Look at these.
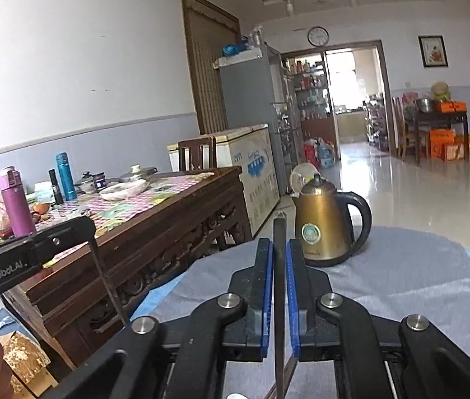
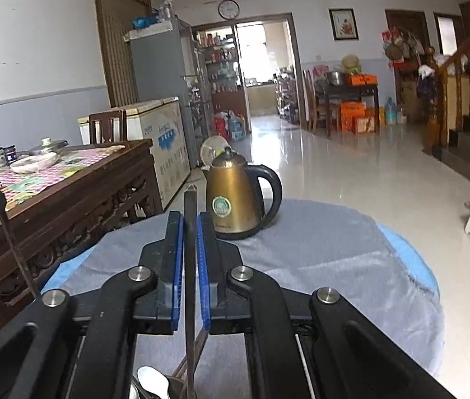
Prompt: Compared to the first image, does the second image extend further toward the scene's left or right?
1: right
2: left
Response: 1

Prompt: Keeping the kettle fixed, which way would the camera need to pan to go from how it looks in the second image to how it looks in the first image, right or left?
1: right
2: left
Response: 2

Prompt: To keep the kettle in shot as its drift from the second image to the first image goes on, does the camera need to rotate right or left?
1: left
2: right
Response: 2

